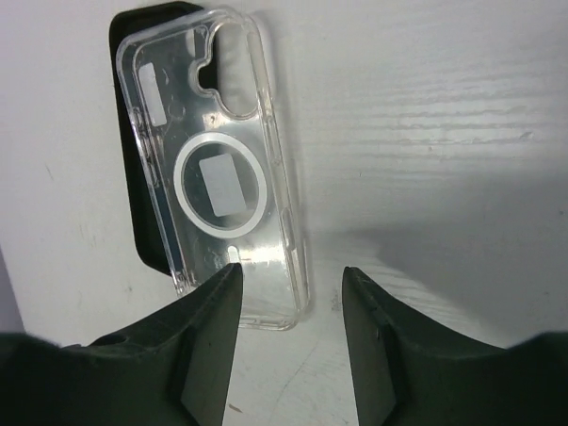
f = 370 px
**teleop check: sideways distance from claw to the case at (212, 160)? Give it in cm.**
left 4.4

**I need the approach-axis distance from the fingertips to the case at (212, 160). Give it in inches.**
2.8

